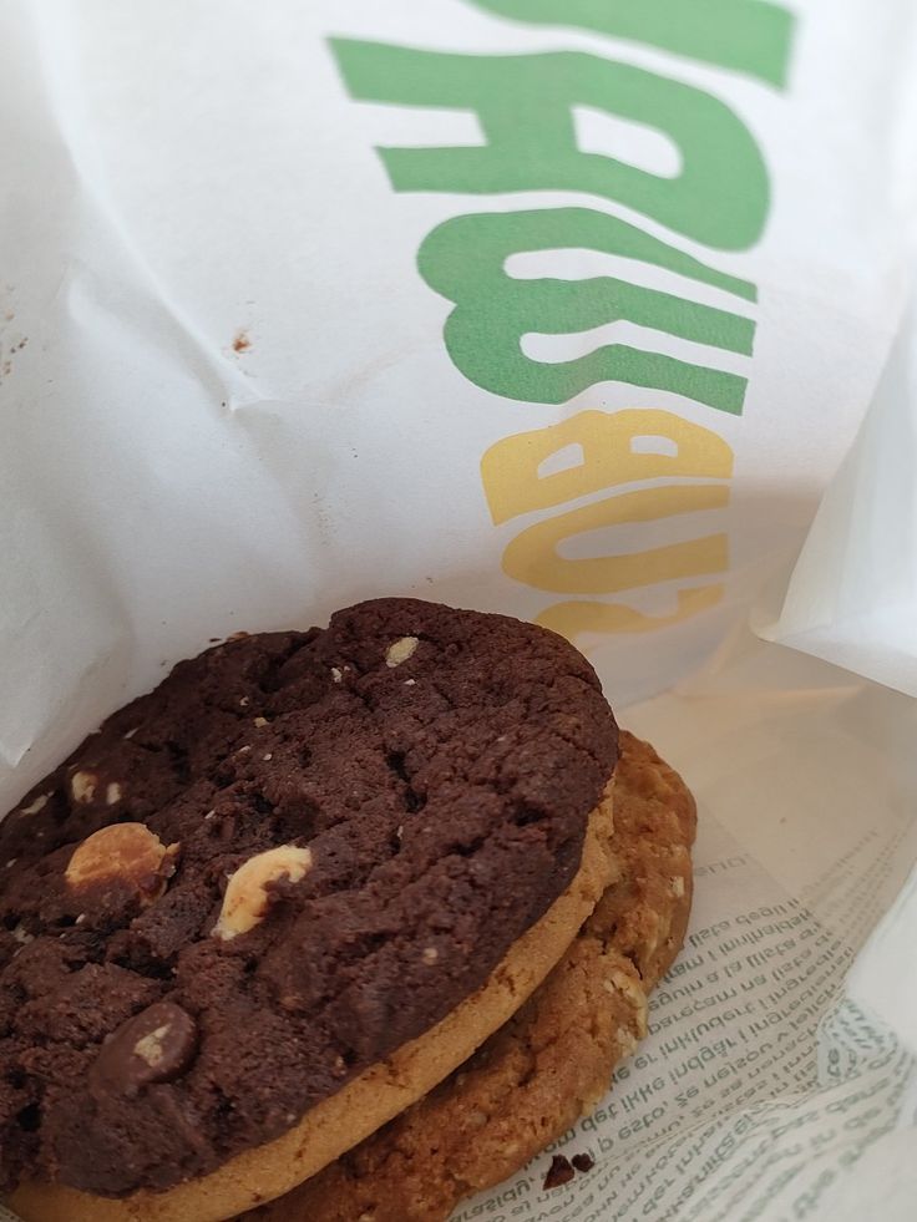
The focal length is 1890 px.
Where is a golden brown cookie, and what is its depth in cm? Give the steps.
Pixel: (368, 1088)
Opposite edges: (24, 1217), (612, 873)
Size in the image = √((612 - 24)² + (1217 - 873)²) = 681 px
Actual size ≈ 8.0 cm
Distance from the camera = focal length · actual size / size in the image = 1890 · 8.0 / 681 = 22.2 cm
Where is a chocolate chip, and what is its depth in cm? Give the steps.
Pixel: (146, 1049)
Opposite edges: (91, 1084), (193, 1019)
Size in the image = √((193 - 91)² + (1084 - 1019)²) = 121 px
Actual size ≈ 1.4 cm
Distance from the camera = focal length · actual size / size in the image = 1890 · 1.4 / 121 = 21.9 cm
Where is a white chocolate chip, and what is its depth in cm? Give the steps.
Pixel: (123, 861)
Opposite edges: (70, 858), (173, 863)
Size in the image = √((173 - 70)² + (863 - 858)²) = 103 px
Actual size ≈ 1.3 cm
Distance from the camera = focal length · actual size / size in the image = 1890 · 1.3 / 103 = 23.9 cm
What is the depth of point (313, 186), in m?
0.23
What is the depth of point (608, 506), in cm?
27.2
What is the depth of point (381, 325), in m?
0.24
